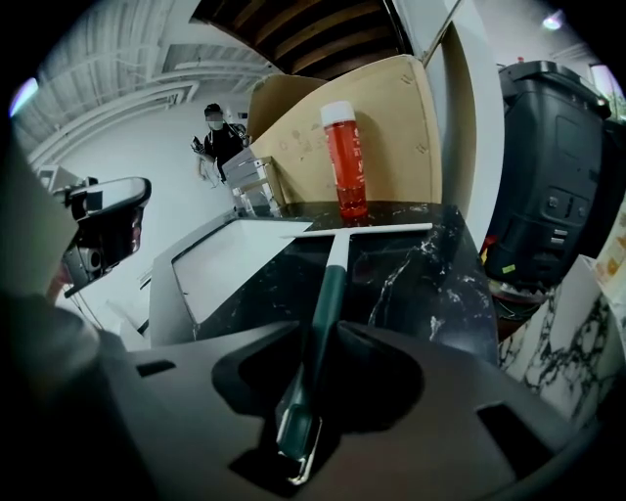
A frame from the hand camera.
Prompt: What distance is there between the surface at 253,123 and the surface at 284,185? [centimeters]
Response: Approximately 23.4 cm.

Prompt: What depth does the camera see the surface at 284,185 at? [centimeters]
Response: Approximately 47.5 cm.

Prompt: What's the camera depth reading for the surface at 220,318? [centimeters]
Response: Approximately 15.5 cm.

Prompt: Is the surface at 253,123 further back in the scene than the surface at 191,177?
Response: No.

Prompt: depth check: the surface at 403,269 beyond the surface at 424,198?
Response: No.

Prompt: Where along the depth axis is the surface at 392,194, counting from the camera? [centimeters]
Response: Approximately 30.5 cm.

